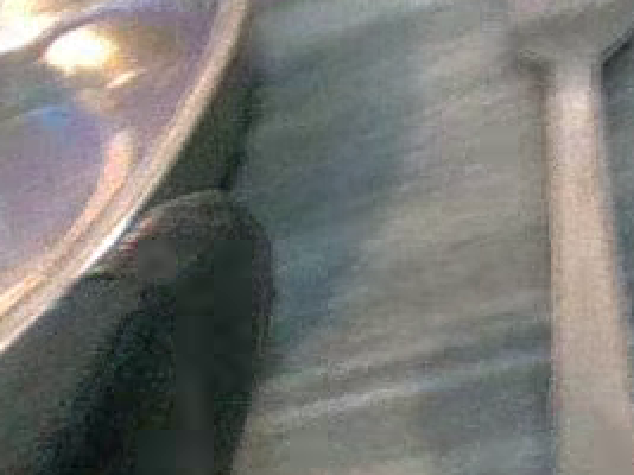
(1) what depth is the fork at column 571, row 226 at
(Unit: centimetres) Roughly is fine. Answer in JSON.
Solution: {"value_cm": 12}
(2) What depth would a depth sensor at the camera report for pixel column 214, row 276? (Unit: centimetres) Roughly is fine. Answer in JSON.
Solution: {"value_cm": 9}
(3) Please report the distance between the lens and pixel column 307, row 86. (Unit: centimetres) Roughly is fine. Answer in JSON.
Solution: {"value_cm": 17}
